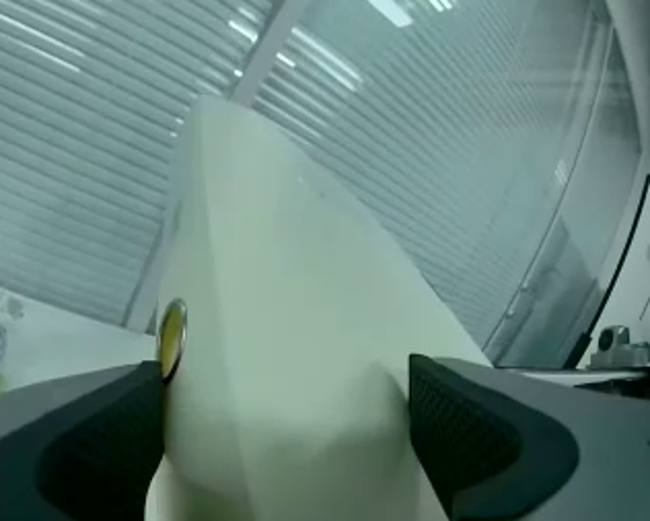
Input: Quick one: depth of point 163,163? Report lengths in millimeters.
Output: 396
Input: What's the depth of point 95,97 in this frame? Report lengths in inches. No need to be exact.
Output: 12
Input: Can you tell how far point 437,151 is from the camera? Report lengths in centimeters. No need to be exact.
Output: 63
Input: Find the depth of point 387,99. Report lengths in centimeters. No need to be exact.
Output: 53
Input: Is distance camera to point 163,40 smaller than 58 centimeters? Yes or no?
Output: Yes
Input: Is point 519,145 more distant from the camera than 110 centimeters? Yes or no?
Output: No
